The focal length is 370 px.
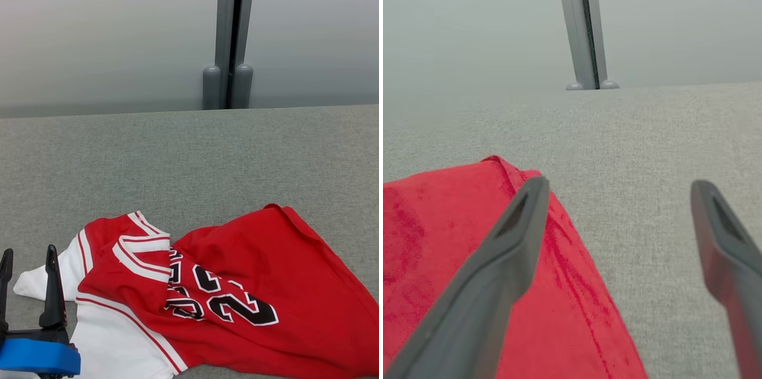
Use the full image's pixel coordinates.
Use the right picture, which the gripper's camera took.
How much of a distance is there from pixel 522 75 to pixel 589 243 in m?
0.582

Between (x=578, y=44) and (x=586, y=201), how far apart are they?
500 millimetres

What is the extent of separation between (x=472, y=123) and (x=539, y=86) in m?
0.379

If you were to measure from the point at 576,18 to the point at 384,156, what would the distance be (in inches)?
17.11

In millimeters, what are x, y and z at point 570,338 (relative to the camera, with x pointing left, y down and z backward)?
(1, 77, -196)

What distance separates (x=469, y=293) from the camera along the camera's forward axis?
7.6cm

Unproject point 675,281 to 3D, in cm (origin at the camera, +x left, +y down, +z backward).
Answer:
(-6.0, 5.3, -21.0)

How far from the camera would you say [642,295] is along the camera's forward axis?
0.682 ft

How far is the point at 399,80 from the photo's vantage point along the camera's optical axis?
81.8 centimetres

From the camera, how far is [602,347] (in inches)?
7.45

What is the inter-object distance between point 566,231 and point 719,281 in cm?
16.8

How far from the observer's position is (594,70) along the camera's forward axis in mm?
721

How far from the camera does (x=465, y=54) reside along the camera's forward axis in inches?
29.30

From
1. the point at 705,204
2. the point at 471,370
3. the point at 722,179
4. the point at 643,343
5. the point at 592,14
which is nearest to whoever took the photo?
the point at 471,370

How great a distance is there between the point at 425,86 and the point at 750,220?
2.495 feet

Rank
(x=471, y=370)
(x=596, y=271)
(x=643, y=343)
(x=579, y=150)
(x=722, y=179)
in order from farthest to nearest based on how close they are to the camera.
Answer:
(x=579, y=150)
(x=722, y=179)
(x=596, y=271)
(x=643, y=343)
(x=471, y=370)

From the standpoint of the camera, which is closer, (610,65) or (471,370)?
(471,370)

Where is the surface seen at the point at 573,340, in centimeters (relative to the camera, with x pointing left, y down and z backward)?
(-0.1, 7.7, -19.5)

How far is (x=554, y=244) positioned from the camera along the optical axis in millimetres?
237

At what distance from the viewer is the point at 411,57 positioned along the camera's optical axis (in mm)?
774

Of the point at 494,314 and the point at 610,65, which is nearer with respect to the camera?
the point at 494,314

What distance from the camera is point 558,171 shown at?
0.303 meters
